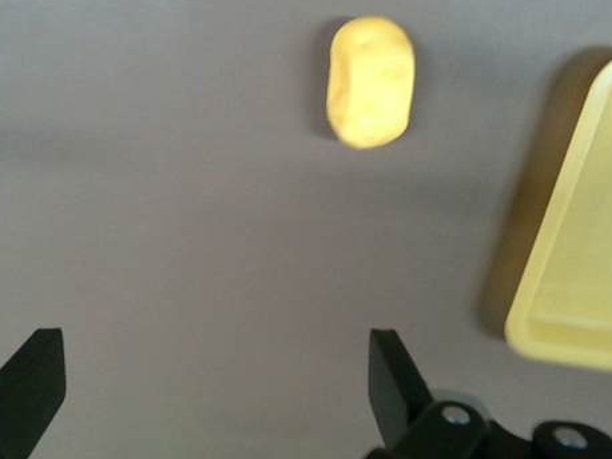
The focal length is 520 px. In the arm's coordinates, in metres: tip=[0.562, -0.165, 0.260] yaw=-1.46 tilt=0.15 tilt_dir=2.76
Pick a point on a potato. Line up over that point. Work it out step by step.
Potato: pixel (372, 58)
Going straight down, the gripper lands at: (260, 170)
Gap right in the image ≈ 0.082 m
Gap up in the image ≈ 0.089 m
Image right, in the arm's axes = (cos(yaw), sin(yaw)) = (cos(-1.46), sin(-1.46)) = (0.111, -0.994)
Image up, in the arm's axes = (-sin(yaw), cos(yaw)) = (0.994, 0.111)
Move = gap right × image right + gap up × image up = 0.082 × (0.111, -0.994) + 0.089 × (0.994, 0.111) = (0.098, -0.072) m
New position = tip + move = (0.562, -0.165) + (0.098, -0.072) = (0.660, -0.237) m
Length of the move = √(0.098² + (-0.072)²) = 0.122 m
Lined up before the move (within 0.02 m)? 0.122 ≥ 0.02, so no
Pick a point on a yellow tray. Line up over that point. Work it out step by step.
Yellow tray: pixel (595, 294)
Going straight down, the gripper lands at: (260, 170)
Gap right in the image ≈ 0.290 m
Gap up in the image ≈ -0.117 m
Image right, in the arm's axes = (cos(yaw), sin(yaw)) = (cos(-1.46), sin(-1.46)) = (0.111, -0.994)
Image up, in the arm's axes = (-sin(yaw), cos(yaw)) = (0.994, 0.111)
Move = gap right × image right + gap up × image up = 0.290 × (0.111, -0.994) + (-0.117) × (0.994, 0.111) = (-0.084, -0.301) m
New position = tip + move = (0.562, -0.165) + (-0.084, -0.301) = (0.478, -0.466) m
Length of the move = √((-0.084)² + (-0.301)²) = 0.313 m
Lined up before the move (within 0.02 m)? 0.313 ≥ 0.02, so no
